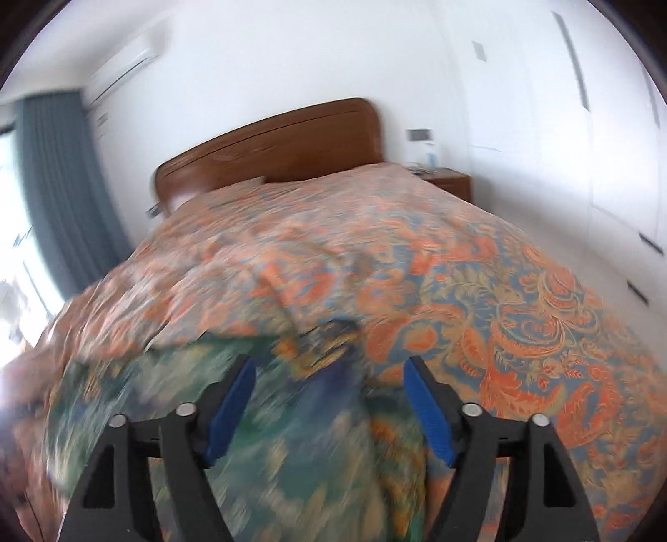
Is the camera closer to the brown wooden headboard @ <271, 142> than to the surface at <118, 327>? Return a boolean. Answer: false
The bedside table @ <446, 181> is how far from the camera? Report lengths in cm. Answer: approximately 148 cm
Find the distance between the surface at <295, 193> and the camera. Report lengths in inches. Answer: approximately 50 in
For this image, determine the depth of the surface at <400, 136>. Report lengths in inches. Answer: approximately 64 in
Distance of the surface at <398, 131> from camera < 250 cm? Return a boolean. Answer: true
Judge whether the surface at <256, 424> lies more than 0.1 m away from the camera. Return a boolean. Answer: true
